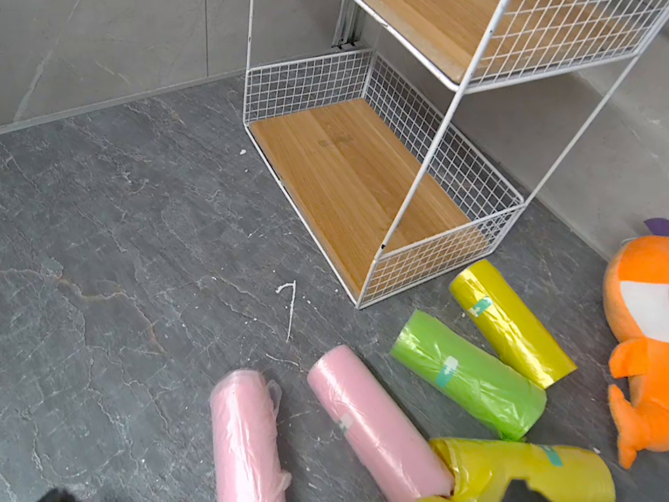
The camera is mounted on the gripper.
Operator: If the pink roll at <392, 448> had been mistakenly moved to exactly where the yellow roll at <528, 349> is, which way would it need to go back in the image, left or right?
Robot: Left
Operator: If this photo were mirrored left-to-right, would the yellow roll at <528, 349> appear on the left or right of the pink roll at <392, 448>?
Robot: Left
Operator: Between saying the green roll at <479, 382> is on the photo's right and saying it is on the photo's left, which is the mistake, the second or the first?
Robot: The second
